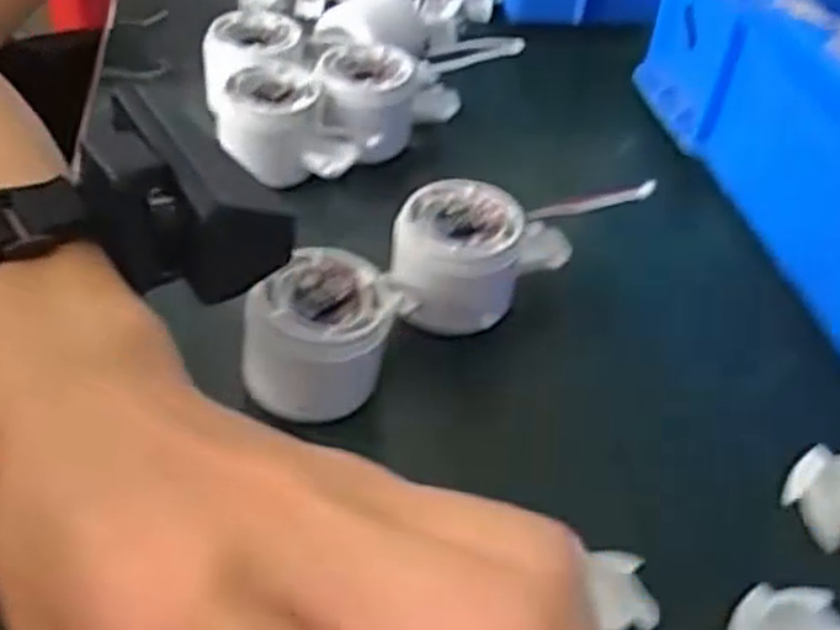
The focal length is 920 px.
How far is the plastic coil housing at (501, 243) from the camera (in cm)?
43.2
